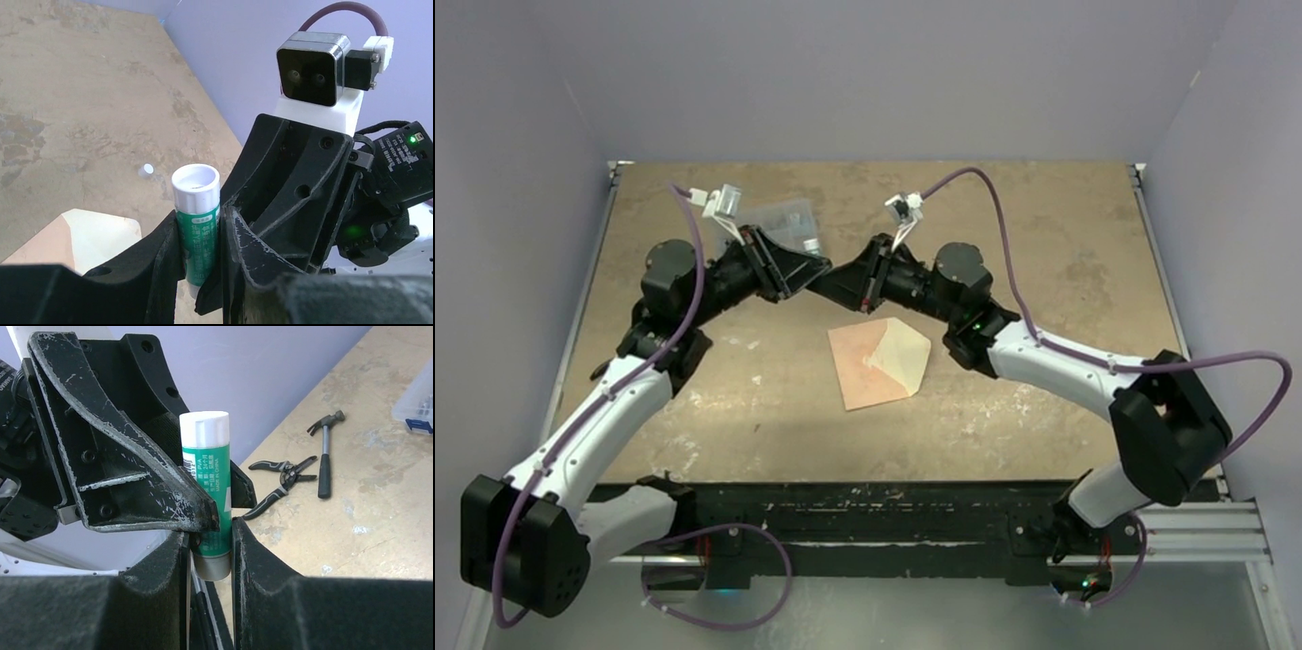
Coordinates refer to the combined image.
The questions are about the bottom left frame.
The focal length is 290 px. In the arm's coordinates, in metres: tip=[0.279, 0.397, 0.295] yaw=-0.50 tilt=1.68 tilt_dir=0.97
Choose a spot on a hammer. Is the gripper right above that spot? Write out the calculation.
Hammer: at (327, 461)
Going straight down, the gripper lands at: (211, 544)
Error right in the image ≈ 0.031 m
Error up in the image ≈ 0.303 m
Image right, in the arm's axes = (cos(yaw), sin(yaw)) = (cos(-0.50), sin(-0.50)) = (0.878, -0.479)
Image up, in the arm's axes = (-sin(yaw), cos(yaw)) = (0.479, 0.878)
Move = error right × image right + error up × image up = 0.031 × (0.878, -0.479) + 0.303 × (0.479, 0.878) = (0.172, 0.251) m
Target = tip + move = (0.279, 0.397) + (0.172, 0.251) = (0.451, 0.648) m
Length of the move = √(0.172² + 0.251²) = 0.304 m
Lined up (within 0.02 m)? 0.304 ≥ 0.02, so no
